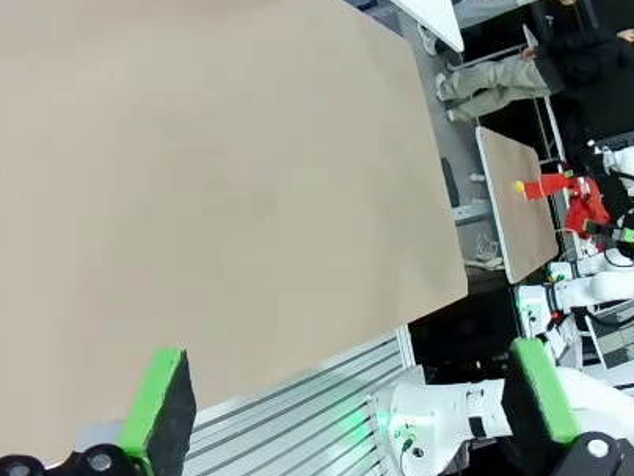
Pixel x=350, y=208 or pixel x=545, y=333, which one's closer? pixel x=350, y=208
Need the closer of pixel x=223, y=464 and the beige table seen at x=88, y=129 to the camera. beige table seen at x=88, y=129
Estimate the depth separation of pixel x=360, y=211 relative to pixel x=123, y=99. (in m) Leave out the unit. 0.354
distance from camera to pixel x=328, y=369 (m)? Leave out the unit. 0.950
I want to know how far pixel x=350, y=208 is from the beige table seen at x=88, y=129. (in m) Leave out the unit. 0.451
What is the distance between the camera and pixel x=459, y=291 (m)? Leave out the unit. 1.169
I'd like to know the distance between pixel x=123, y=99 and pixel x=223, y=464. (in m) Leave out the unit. 0.469
